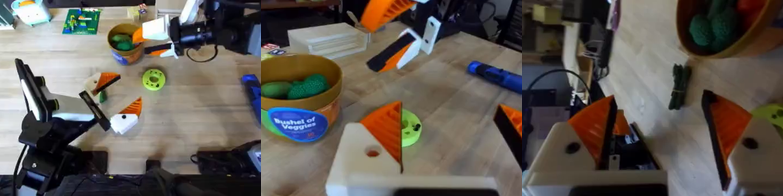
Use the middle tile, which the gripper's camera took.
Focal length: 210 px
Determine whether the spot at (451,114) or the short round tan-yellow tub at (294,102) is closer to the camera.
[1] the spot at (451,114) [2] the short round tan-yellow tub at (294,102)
2
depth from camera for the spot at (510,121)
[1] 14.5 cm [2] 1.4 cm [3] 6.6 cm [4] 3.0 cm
1
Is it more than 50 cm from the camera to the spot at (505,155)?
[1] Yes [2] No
2
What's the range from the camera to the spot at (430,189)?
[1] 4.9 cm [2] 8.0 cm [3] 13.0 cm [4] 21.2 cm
2
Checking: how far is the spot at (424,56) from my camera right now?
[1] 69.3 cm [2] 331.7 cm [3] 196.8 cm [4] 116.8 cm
1
